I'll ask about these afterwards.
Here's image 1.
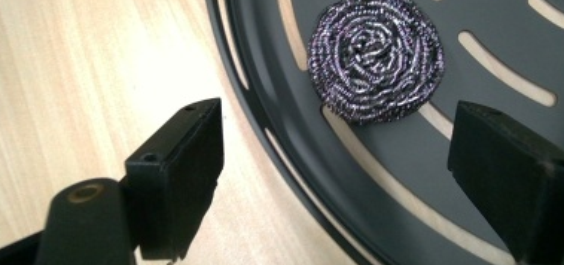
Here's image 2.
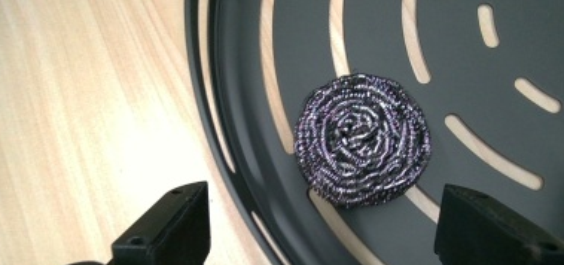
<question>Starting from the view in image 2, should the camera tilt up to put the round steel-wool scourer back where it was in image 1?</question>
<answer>no</answer>
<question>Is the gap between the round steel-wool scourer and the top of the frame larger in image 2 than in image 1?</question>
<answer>yes</answer>
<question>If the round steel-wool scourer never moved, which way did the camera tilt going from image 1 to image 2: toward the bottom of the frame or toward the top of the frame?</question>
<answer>toward the top of the frame</answer>
